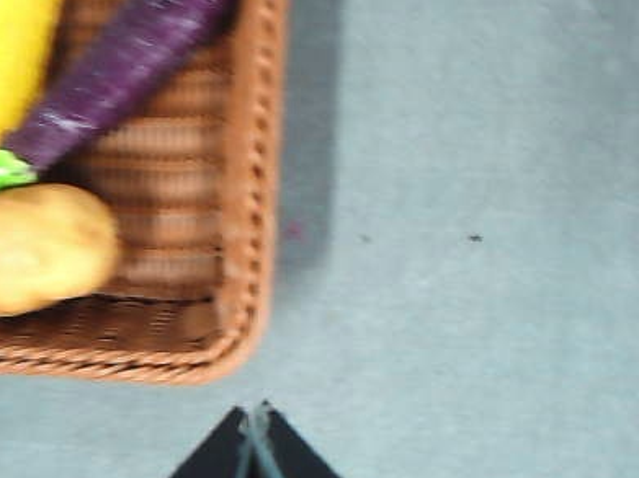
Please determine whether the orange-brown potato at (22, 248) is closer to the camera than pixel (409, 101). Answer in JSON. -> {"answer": true}
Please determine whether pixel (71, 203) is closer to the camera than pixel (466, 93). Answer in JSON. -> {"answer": true}
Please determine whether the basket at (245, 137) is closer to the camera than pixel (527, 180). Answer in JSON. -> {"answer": true}
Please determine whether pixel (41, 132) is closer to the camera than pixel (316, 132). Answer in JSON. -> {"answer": true}
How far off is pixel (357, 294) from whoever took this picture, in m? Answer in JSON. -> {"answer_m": 0.375}
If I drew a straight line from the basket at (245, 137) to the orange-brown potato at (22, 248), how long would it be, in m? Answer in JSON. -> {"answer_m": 0.109}
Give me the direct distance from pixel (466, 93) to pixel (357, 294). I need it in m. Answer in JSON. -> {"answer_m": 0.114}
